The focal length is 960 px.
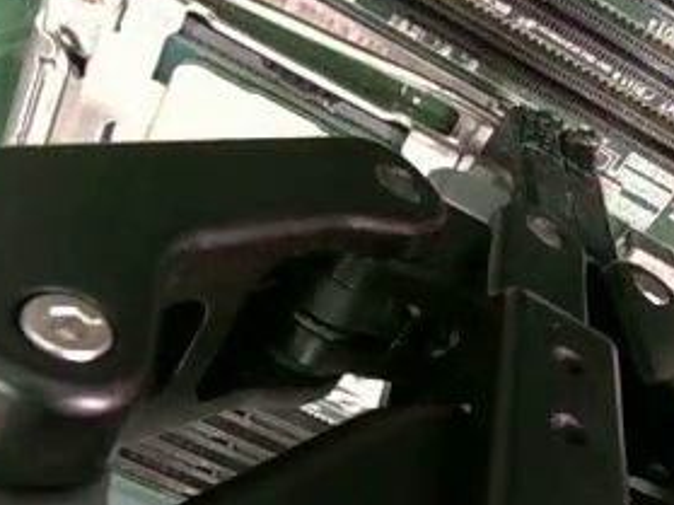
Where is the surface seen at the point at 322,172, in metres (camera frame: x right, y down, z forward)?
(-0.001, -0.009, 0.114)

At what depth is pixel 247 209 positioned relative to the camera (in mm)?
102

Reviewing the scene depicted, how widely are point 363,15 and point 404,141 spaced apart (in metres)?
0.021

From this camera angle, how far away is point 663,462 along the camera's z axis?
10.1 centimetres

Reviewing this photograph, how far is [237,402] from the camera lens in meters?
0.111

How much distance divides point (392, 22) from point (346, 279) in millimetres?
63

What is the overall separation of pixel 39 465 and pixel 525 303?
5.1 cm

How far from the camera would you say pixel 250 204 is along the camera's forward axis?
102mm

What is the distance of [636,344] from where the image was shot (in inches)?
4.53

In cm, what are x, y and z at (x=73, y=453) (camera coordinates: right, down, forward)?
(-2.0, 1.6, 7.6)

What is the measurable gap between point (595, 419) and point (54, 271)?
5.0 cm

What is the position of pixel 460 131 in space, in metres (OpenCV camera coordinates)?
(0.021, -0.020, 0.165)

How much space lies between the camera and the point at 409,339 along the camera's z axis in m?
0.118

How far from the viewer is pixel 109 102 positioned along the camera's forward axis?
170mm

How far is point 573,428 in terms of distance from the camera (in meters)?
0.087

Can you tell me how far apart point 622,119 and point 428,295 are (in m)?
0.062

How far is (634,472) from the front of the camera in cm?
10.3
